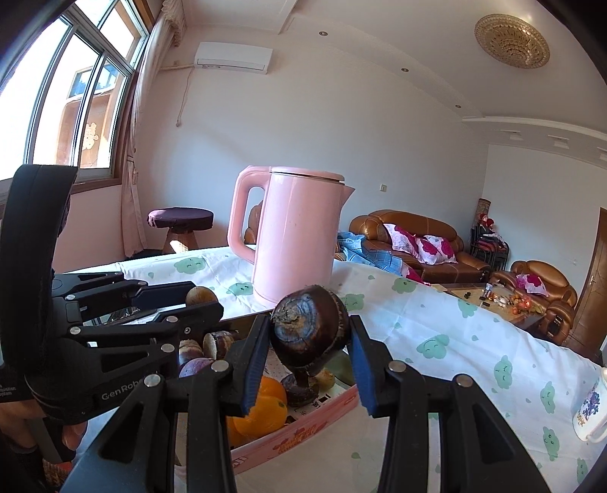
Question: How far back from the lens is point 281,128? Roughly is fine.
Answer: From the lens, point 281,128 is about 2.2 m away.

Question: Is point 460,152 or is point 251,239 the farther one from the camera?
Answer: Of point 460,152 and point 251,239, the one sitting further away is point 460,152.

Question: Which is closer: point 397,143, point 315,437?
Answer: In this photo, of point 397,143 and point 315,437, the one closer to the camera is point 315,437.

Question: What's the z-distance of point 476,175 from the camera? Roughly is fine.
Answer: The camera sees point 476,175 at a depth of 3.2 m.

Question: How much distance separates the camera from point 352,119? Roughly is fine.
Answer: Looking through the camera, point 352,119 is about 2.3 m away.

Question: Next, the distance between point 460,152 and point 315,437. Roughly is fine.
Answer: The 3D distance between point 460,152 and point 315,437 comes to 4.3 m.

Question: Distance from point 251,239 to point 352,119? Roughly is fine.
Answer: The straight-line distance between point 352,119 and point 251,239 is 1.8 m.

